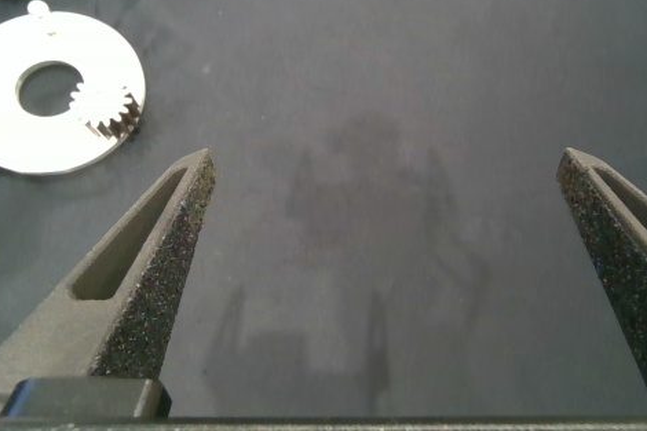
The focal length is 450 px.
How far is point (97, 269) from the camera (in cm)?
8.3
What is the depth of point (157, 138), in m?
0.358
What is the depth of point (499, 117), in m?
0.411
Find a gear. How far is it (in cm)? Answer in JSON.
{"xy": [105, 106], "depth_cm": 32.7}
